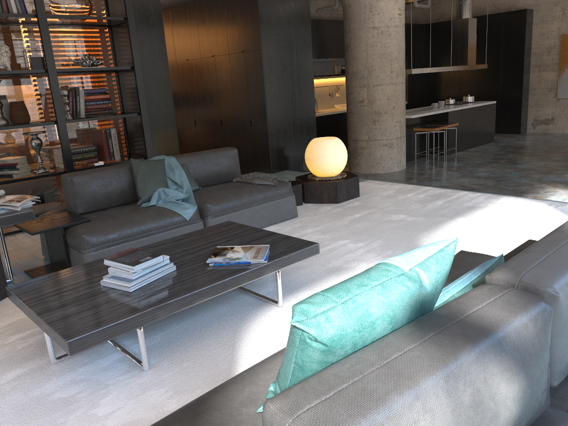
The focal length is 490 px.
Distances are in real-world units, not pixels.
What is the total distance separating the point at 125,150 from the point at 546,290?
221 inches

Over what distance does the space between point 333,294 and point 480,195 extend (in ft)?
14.2

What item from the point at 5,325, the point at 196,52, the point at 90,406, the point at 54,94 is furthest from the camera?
the point at 196,52

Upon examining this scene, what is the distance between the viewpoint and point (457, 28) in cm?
1086

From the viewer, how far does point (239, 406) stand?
54.7 inches

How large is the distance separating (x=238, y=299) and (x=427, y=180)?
5.82 meters

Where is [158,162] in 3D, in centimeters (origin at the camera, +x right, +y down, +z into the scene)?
(-107, -43, 419)

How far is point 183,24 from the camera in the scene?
7876 millimetres

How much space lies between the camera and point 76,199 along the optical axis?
152 inches

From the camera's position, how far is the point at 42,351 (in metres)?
2.54

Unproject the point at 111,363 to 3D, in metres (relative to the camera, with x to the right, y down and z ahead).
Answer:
(-0.84, 0.73, 2.38)

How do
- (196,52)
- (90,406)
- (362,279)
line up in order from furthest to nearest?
1. (196,52)
2. (90,406)
3. (362,279)

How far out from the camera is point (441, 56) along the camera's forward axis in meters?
13.7

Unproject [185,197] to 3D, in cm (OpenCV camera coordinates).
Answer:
(-83, -13, 413)

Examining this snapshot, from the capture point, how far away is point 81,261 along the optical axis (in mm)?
3434

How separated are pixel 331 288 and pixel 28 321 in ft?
7.94

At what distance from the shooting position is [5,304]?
3.18 metres

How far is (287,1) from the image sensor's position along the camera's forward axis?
6.89m

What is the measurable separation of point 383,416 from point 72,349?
60.4 inches

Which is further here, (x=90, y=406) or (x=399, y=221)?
(x=399, y=221)

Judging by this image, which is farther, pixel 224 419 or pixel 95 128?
pixel 95 128

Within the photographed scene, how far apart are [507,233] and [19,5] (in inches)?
193

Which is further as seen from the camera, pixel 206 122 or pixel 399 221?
pixel 206 122
